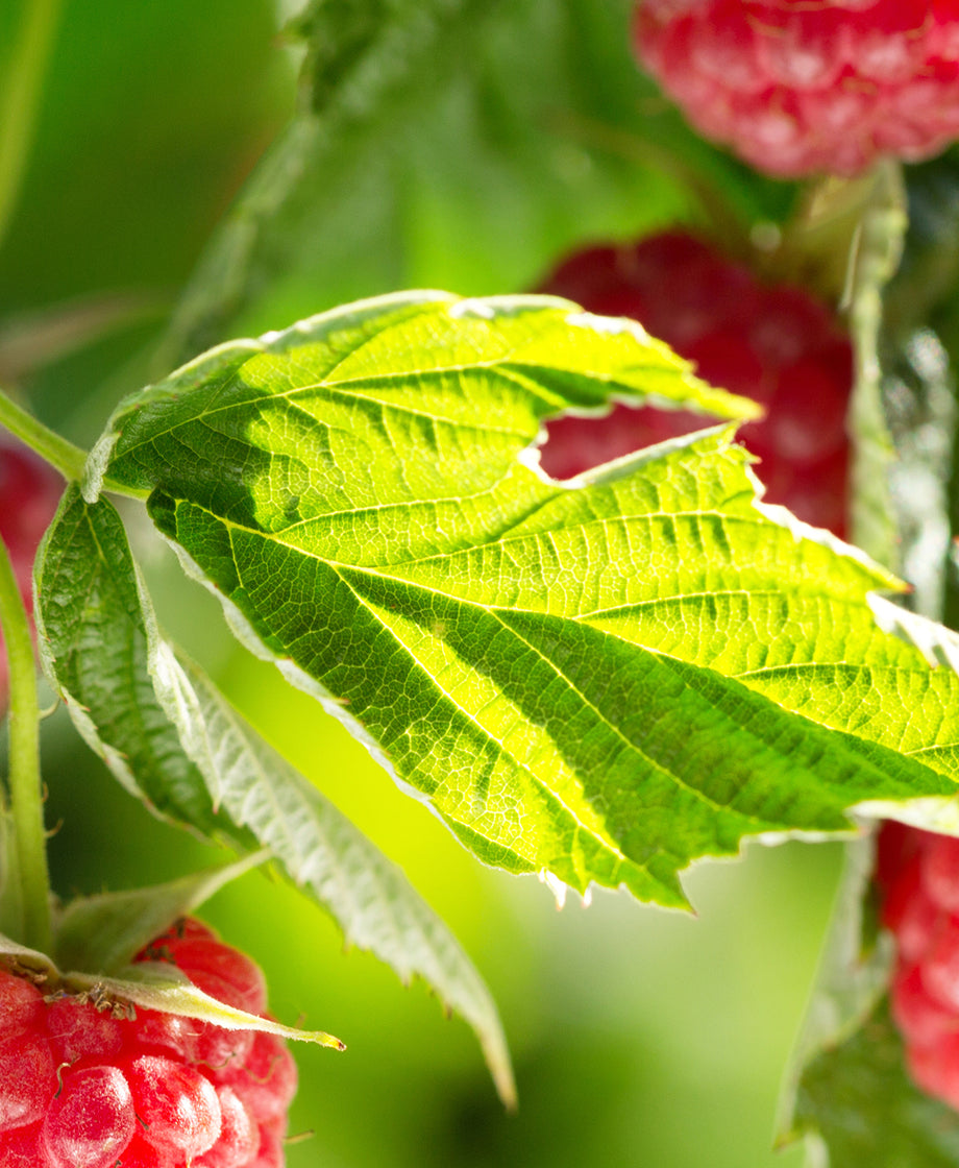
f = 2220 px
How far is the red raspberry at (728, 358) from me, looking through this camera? 15.1 centimetres
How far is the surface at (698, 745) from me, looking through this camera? 10.6 centimetres
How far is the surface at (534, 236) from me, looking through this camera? 18.1 centimetres
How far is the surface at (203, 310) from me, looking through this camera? 14.3 centimetres
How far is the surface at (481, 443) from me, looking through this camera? 10.3 centimetres
